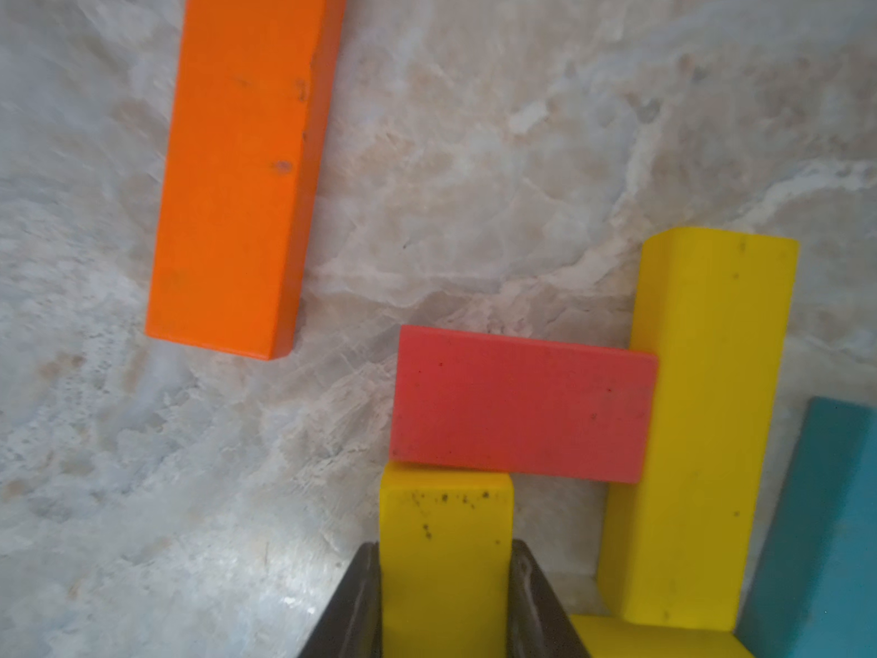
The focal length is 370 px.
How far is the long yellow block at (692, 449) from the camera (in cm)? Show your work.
Real size ≈ 9.2 cm
Opposite edges: (668, 625), (723, 231)
Size in pixels = √((723 − 668)² + (625 − 231)²) = 398 px
Depth = focal length × real size ÷ size in pixels = 370 × 9.2 ÷ 398 = 8.6 cm
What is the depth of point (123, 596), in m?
0.104
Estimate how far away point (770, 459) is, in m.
0.107
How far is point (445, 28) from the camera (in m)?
0.094
